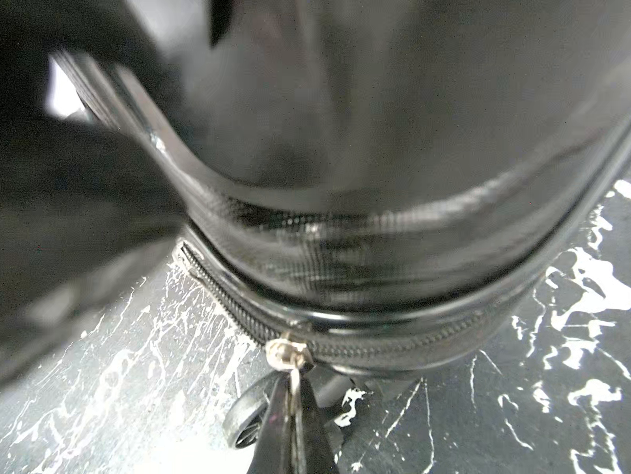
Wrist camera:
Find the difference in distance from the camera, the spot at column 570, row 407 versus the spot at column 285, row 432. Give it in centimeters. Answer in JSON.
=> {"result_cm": 8.3}
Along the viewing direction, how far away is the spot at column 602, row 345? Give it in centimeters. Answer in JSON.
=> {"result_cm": 15.8}
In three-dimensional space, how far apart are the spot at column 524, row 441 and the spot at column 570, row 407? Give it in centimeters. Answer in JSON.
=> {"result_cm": 2.9}
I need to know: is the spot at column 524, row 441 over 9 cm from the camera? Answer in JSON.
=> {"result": true}
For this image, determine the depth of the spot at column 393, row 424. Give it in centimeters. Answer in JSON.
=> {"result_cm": 15.3}
